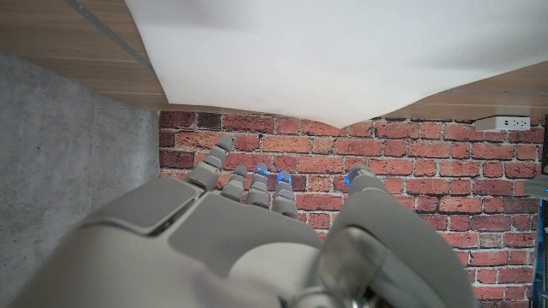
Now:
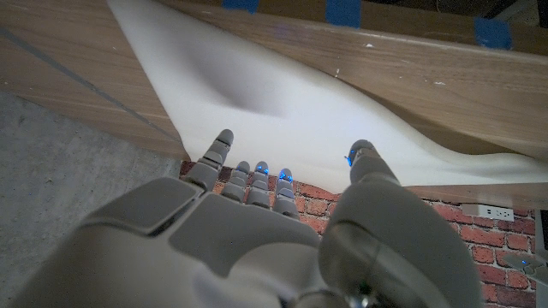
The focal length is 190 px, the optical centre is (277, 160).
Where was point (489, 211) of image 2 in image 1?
[506, 122]
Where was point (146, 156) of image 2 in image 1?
[110, 105]
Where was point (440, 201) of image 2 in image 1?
[453, 121]
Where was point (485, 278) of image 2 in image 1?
[493, 192]
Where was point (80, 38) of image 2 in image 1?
out of view
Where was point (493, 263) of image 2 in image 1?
[502, 177]
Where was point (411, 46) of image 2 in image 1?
out of view
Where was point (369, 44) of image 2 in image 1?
out of view
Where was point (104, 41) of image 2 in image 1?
out of view
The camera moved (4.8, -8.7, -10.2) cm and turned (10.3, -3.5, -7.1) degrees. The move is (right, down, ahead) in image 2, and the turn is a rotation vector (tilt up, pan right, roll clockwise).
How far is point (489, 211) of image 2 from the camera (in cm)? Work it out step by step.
Same point in image 1: (506, 122)
Lens distortion: small
With the camera's turn undone = (506, 122) rotated by (-10.3, 3.5, 7.1) degrees = (536, 186)
Shift in x = 536 - 489 = 47 px
Pixels from centre = 536 - 277 = 259 px
Depth = (focal length * move right - pixels from centre * move ahead) / shift = (190 * 4.8 - 259 * (-10.2)) / 47 = (912 - (-2641.8)) / 47 = 3553.8 / 47 = 75.6 cm
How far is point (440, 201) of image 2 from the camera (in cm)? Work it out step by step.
Same point in image 1: (453, 121)
Lens distortion: small
With the camera's turn undone = (453, 121) rotated by (-10.3, 3.5, 7.1) degrees = (475, 178)
Shift in x = 475 - 440 = 35 px
Pixels from centre = 475 - 277 = 198 px
Depth = (focal length * move right - pixels from centre * move ahead) / shift = (190 * 4.8 - 198 * (-10.2)) / 35 = (912 - (-2019.6)) / 35 = 2931.6 / 35 = 83.8 cm
